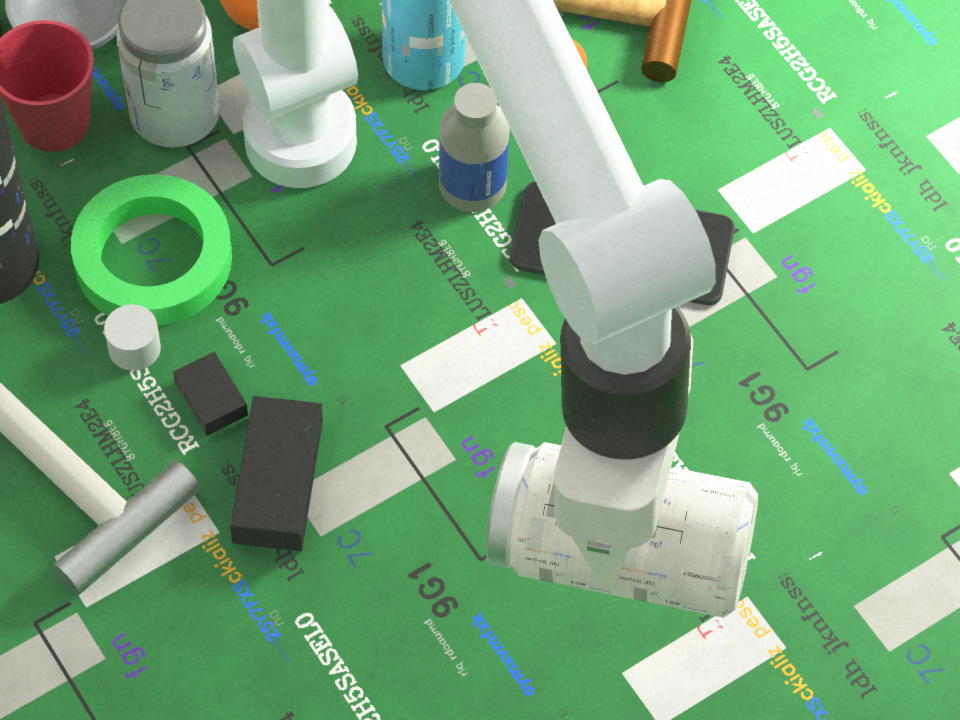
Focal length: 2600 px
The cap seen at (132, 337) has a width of 0.04 m.
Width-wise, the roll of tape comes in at 0.11 m.
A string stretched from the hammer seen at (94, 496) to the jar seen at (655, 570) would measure 0.44 m.
